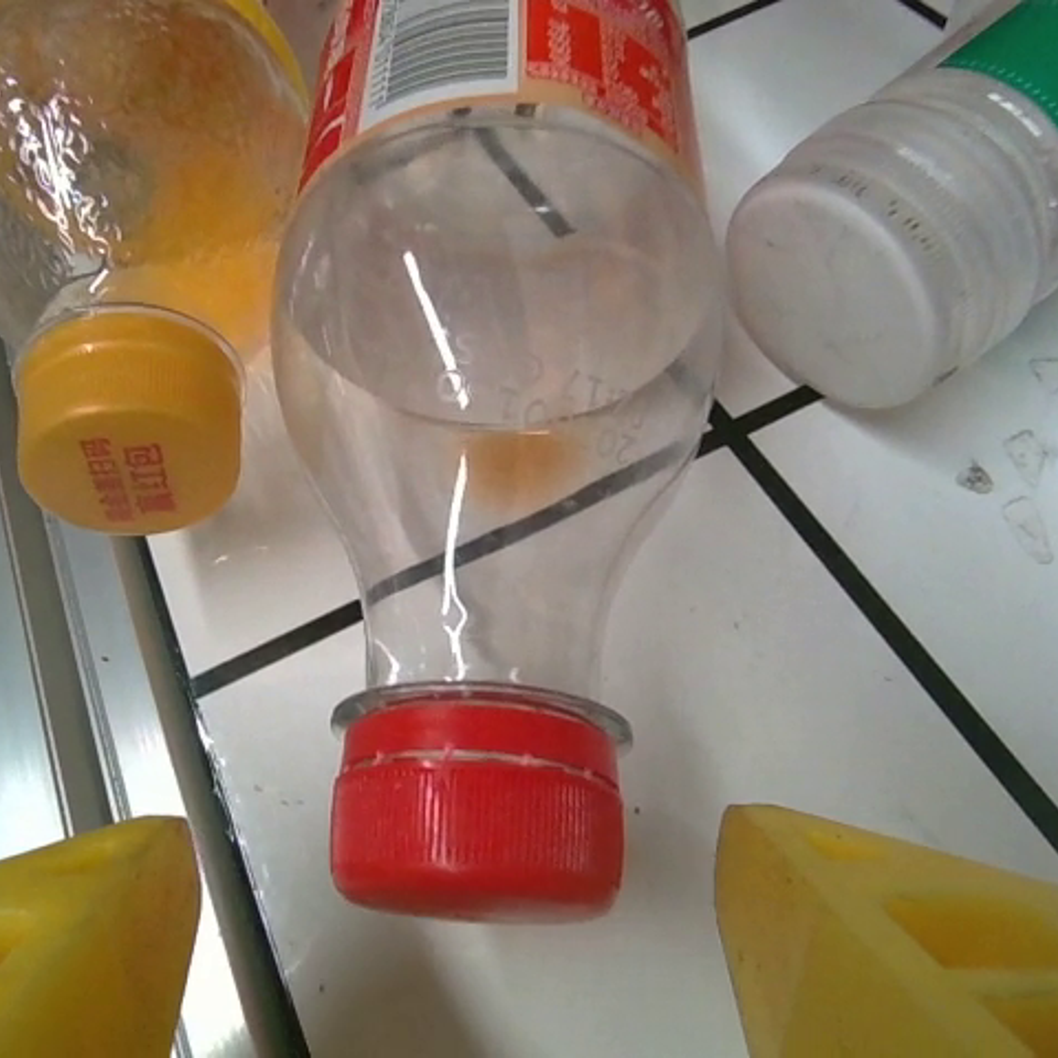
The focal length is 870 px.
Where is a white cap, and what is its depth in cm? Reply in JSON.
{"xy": [882, 252], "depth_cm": 11.1}
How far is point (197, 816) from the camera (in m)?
0.128
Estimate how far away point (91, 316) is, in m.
0.114
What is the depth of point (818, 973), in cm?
7.0
